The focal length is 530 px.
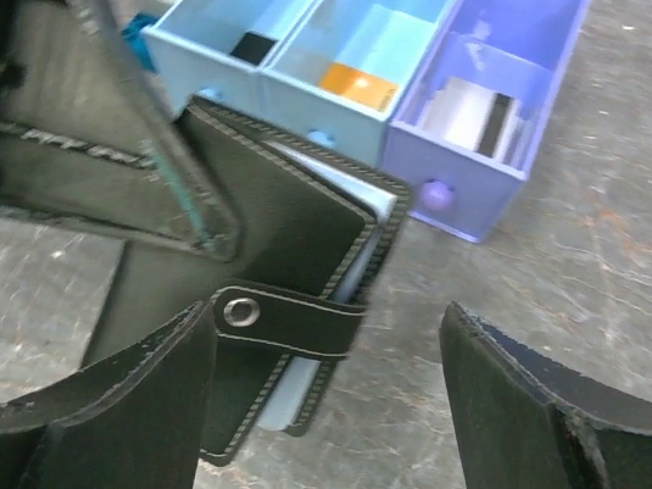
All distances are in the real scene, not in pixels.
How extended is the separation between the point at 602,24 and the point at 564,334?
0.882ft

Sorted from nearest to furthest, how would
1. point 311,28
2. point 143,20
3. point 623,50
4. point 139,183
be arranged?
point 139,183 < point 311,28 < point 143,20 < point 623,50

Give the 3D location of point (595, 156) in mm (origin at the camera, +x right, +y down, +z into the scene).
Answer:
(186, -60, 360)

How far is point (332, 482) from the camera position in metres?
0.265

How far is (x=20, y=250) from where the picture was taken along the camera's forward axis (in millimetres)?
319

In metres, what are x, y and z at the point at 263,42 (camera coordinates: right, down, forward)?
(-0.046, -0.148, 0.389)

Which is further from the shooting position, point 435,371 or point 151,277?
point 435,371

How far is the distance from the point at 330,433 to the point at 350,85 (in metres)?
0.233

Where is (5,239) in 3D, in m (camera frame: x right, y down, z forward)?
(-0.195, -0.003, 0.322)

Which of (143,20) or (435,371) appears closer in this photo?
(435,371)

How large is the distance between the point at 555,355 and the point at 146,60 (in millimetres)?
326

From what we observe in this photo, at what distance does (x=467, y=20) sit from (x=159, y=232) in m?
0.315

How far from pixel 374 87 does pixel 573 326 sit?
0.205 m

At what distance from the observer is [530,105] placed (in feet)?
1.205

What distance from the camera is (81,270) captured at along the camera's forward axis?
31.5cm

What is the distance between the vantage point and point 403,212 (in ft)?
0.599

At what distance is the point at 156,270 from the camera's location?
16.8 centimetres

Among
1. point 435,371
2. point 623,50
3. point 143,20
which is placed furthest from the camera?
point 623,50

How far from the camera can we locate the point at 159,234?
0.163m

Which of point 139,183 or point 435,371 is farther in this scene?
point 435,371

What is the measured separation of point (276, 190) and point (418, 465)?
18.0cm

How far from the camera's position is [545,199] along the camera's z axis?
34.4 cm

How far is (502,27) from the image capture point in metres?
0.377
